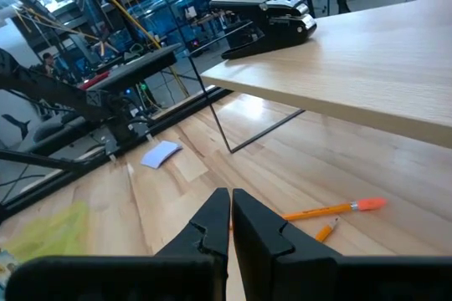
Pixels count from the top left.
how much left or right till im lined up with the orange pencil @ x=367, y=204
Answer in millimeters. 151 to the right
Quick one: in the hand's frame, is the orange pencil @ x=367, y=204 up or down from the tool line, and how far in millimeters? 88 down
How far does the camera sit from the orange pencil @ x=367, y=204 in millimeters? 273
